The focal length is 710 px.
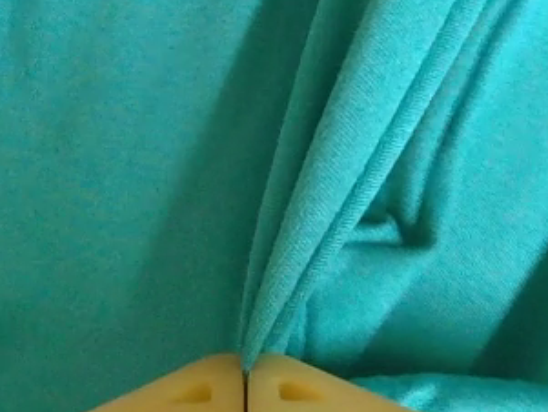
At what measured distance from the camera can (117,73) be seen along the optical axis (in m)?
0.12

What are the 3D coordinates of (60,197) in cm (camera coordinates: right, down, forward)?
(-3.8, -0.2, 12.4)

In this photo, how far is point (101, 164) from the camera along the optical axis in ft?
0.40

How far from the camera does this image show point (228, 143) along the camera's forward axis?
0.12 m

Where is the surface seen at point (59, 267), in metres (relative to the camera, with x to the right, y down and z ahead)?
(-0.038, 0.011, 0.126)

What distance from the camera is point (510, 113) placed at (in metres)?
0.12

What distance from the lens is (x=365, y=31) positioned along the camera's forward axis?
0.11 m

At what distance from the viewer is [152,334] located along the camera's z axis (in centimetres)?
12.5

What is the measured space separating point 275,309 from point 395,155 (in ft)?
0.10

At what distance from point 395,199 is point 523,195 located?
2.4cm

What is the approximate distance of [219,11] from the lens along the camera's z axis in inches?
4.66

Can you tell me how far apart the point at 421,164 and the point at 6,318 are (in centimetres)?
7.8

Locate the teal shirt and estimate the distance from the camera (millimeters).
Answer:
(10, 150), 123 millimeters

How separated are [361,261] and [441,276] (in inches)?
0.62

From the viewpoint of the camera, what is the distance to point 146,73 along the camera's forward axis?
120 millimetres
